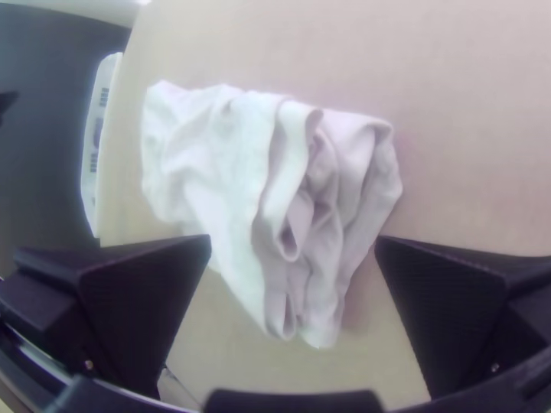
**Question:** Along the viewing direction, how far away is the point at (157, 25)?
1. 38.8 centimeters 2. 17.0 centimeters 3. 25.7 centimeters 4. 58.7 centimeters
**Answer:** 1

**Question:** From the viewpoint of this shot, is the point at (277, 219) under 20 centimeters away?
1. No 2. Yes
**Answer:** 2

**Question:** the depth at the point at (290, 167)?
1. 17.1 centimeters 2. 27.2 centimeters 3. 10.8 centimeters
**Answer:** 3

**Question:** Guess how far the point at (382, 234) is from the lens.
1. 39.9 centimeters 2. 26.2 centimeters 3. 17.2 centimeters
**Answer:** 3

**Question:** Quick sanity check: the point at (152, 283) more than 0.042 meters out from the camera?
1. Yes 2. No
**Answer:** 1

